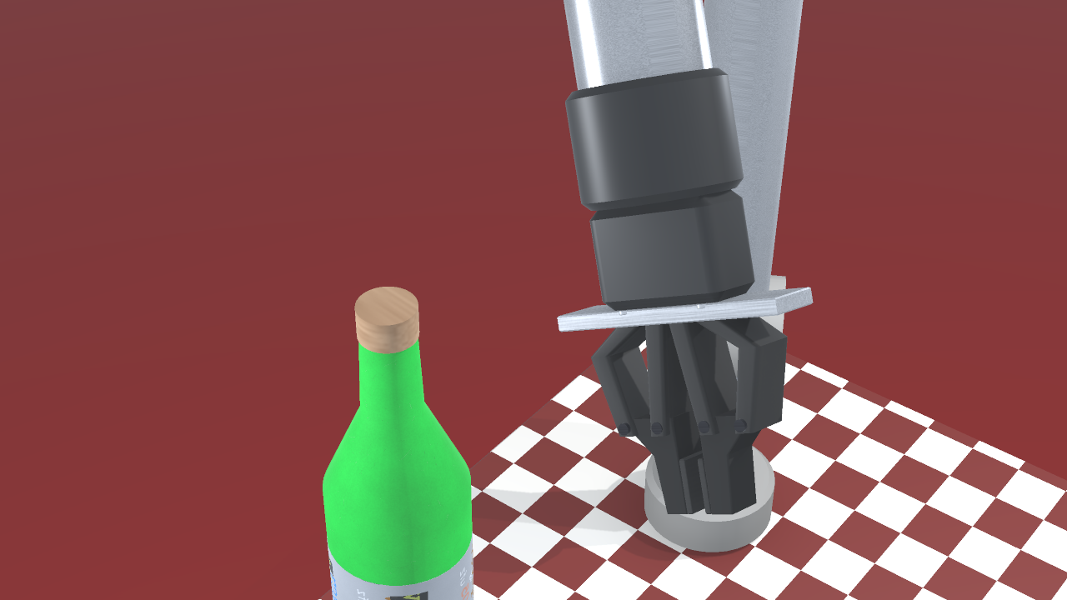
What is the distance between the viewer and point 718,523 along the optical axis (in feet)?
3.65

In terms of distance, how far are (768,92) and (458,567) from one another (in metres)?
0.29

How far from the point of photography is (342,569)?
0.92m

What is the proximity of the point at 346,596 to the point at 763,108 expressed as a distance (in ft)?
1.08

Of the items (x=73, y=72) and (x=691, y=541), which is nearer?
(x=691, y=541)

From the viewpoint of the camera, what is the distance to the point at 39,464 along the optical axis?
238.9cm

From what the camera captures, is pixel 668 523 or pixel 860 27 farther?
pixel 860 27

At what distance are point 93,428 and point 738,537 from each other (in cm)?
151.2

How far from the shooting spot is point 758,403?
61.6cm

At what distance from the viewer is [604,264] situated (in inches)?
25.23

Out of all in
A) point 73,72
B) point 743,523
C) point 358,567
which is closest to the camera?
point 358,567

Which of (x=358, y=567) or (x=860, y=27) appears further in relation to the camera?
(x=860, y=27)

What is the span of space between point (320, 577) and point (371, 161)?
0.94 meters

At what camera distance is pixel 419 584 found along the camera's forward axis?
90.8 cm

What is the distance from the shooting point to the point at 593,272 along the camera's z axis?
8.966 ft

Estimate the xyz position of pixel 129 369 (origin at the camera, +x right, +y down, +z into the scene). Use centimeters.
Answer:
(-57.6, 9.9, 254.6)

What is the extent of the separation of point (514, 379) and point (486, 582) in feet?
4.67

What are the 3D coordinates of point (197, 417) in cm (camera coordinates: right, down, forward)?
(-46.5, 16.3, 246.5)

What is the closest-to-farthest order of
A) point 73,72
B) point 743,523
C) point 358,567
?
point 358,567 < point 743,523 < point 73,72

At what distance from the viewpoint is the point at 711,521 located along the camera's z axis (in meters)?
1.11

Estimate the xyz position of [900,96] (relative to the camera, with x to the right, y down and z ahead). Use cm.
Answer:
(64.7, -35.9, 314.3)

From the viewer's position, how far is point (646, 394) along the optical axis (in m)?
0.66

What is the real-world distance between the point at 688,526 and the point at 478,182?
6.055 feet
